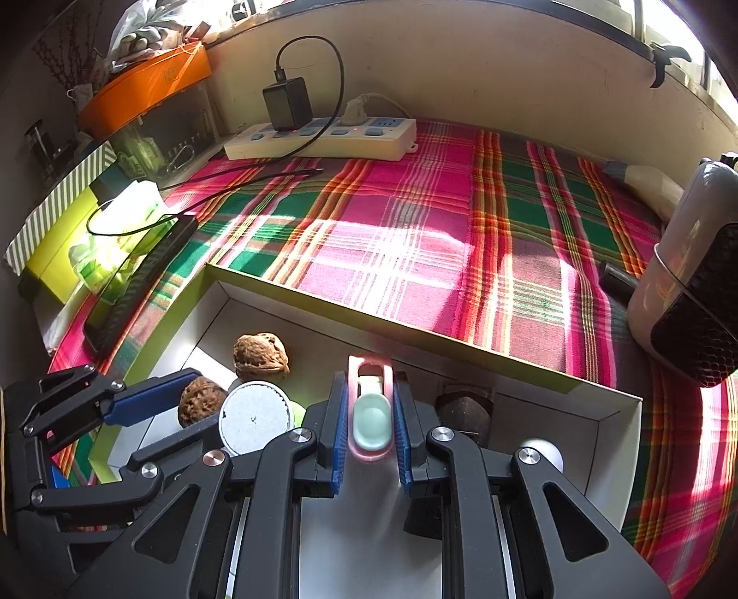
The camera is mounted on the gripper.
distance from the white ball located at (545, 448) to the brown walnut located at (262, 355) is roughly 128 mm
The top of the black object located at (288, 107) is 88 mm above the work surface.
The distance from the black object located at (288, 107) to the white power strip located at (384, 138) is 131 mm.
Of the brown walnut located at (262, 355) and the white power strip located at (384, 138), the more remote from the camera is the white power strip.
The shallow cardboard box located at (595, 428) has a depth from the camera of 101 mm.
